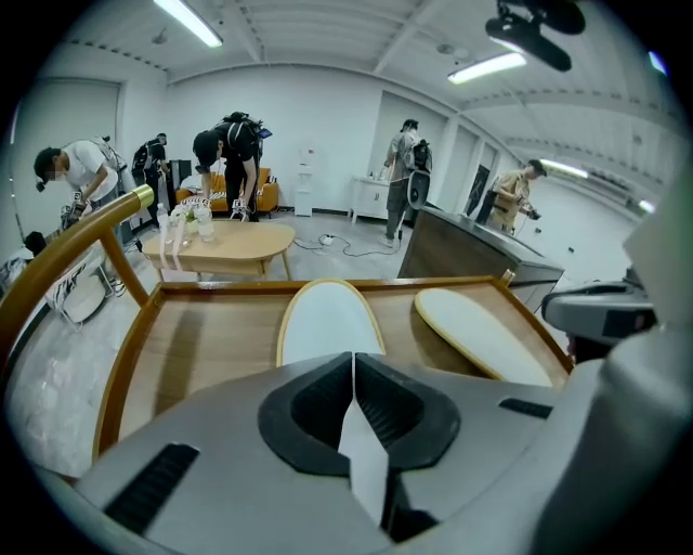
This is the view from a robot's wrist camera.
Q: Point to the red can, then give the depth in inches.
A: I don't see any red can in this image.
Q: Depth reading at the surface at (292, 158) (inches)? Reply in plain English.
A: 92.1 in or so.
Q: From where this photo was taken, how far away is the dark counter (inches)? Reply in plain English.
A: Around 17.5 in.
